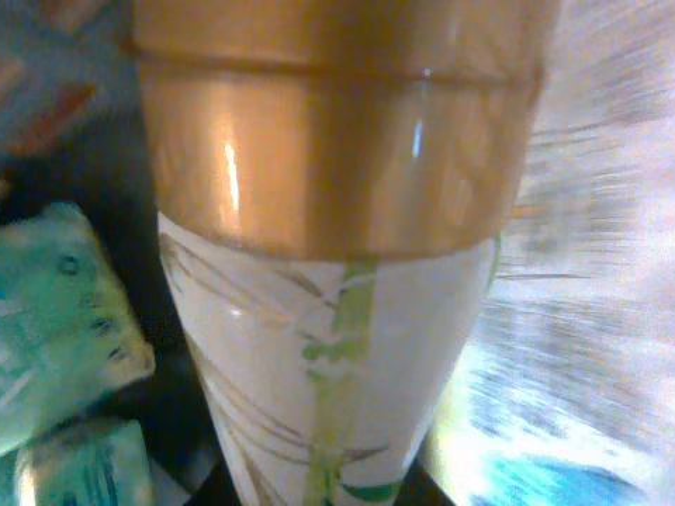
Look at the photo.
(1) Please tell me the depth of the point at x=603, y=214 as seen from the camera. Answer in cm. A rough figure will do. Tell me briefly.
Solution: The point at x=603, y=214 sits 10 centimeters from the camera.
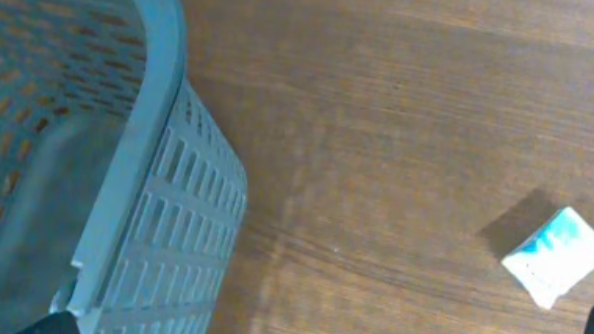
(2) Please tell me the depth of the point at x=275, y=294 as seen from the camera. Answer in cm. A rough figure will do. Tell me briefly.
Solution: The point at x=275, y=294 sits 48 centimeters from the camera.
